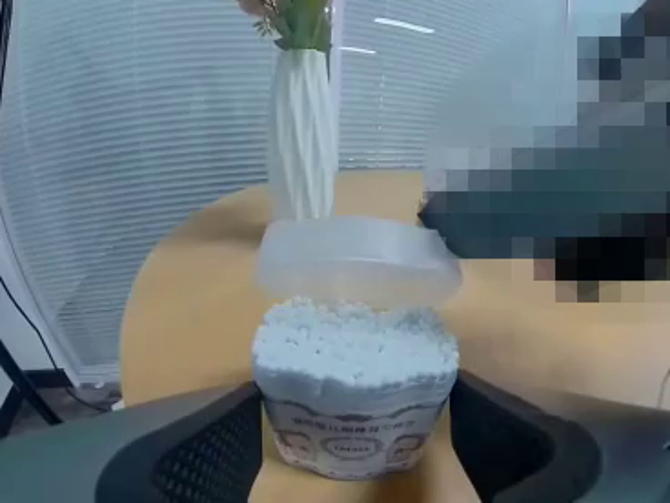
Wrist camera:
Question: Camera distance of the small round cotton swab container? Roughly is fine.
Answer: Along the camera's viewing axis, the small round cotton swab container is 7 centimeters out.

Question: What is the longest dimension of the round translucent lid? Roughly is fine.
Answer: At full length, the round translucent lid measures close to 7 centimeters.

